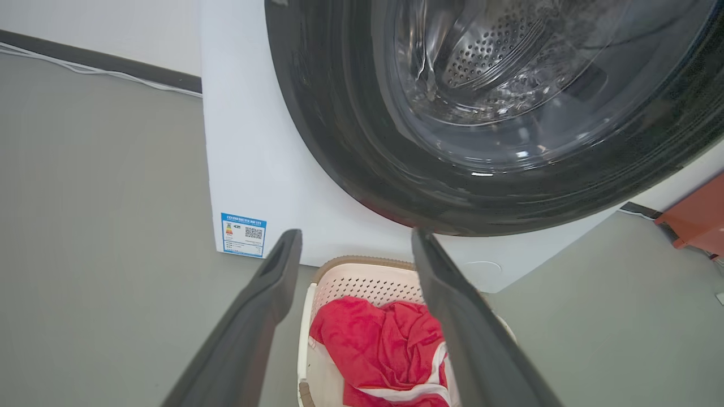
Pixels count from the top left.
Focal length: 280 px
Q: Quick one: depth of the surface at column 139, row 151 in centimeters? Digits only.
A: 64.4
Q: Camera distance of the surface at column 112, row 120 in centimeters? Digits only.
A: 67.9
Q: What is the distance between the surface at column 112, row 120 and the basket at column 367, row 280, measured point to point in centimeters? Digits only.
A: 75.4
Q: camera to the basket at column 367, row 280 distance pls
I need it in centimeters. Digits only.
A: 48.2
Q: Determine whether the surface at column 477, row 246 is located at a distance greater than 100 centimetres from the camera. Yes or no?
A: no
